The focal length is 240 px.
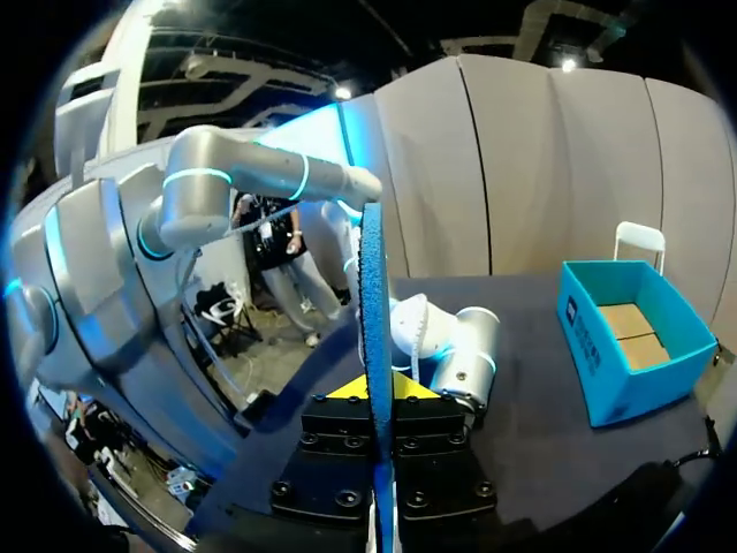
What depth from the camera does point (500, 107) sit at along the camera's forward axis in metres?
1.06

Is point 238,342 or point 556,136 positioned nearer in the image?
point 556,136

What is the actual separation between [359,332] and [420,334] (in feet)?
1.11

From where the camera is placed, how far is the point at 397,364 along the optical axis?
40.0cm

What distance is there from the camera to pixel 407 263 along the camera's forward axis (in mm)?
2136

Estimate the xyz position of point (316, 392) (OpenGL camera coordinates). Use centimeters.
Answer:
(-14.9, -23.8, -47.8)

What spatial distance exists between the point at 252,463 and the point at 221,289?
7.264ft

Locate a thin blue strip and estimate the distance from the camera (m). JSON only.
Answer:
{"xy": [374, 300], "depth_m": 0.077}

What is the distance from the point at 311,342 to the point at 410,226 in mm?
1268

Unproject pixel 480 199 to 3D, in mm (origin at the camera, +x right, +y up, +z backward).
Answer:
(597, 517, -1357)

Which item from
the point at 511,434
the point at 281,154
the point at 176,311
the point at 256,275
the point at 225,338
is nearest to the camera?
the point at 511,434

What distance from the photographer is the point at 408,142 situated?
1.53 metres

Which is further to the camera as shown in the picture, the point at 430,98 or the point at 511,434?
the point at 430,98

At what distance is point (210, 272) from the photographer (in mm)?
2315

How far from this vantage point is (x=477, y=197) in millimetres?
1368

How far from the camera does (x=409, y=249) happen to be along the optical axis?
2.05m

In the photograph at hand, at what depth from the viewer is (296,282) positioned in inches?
69.59

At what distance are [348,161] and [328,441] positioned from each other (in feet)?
6.37
